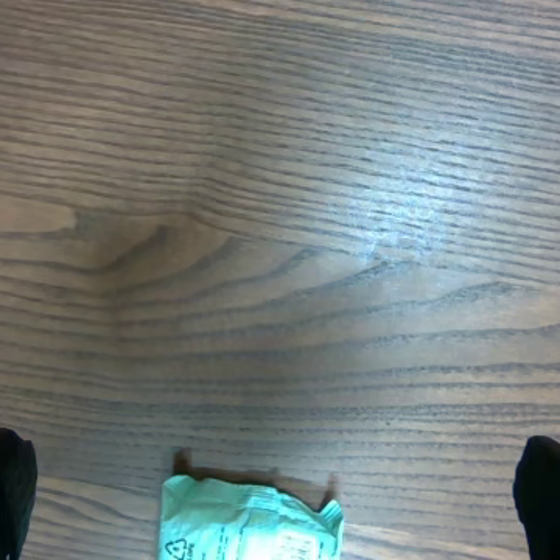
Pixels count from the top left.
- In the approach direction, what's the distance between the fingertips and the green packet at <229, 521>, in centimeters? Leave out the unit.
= 7.3
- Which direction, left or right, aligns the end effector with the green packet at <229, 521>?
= left
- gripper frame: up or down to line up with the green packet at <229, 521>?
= down
